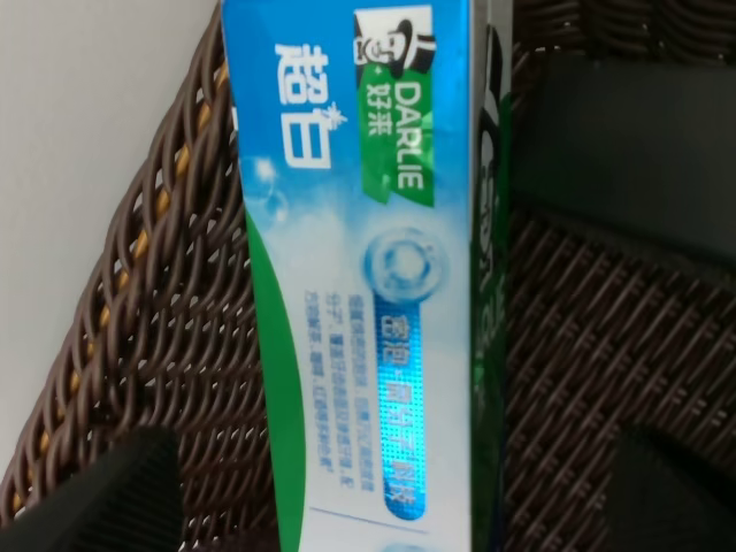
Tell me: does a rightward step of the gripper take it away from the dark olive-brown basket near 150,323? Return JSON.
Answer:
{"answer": true}
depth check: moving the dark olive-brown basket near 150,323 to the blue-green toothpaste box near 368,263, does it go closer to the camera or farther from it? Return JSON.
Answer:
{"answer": "closer"}
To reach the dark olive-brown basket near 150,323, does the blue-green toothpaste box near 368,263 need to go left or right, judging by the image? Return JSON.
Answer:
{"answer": "left"}
